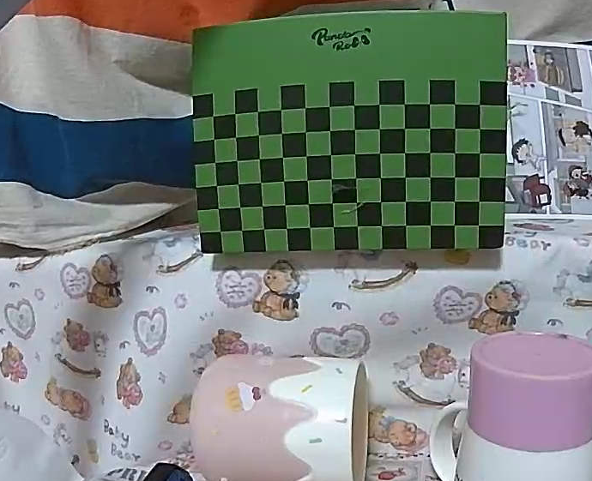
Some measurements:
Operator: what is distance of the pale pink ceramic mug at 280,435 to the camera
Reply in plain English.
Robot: Maybe 260 mm.
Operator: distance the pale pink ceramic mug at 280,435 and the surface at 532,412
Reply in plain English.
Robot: Roughly 129 mm.
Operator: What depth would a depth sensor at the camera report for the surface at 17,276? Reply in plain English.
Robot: Roughly 377 mm from the viewpoint.
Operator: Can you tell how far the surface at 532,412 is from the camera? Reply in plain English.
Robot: 194 mm.
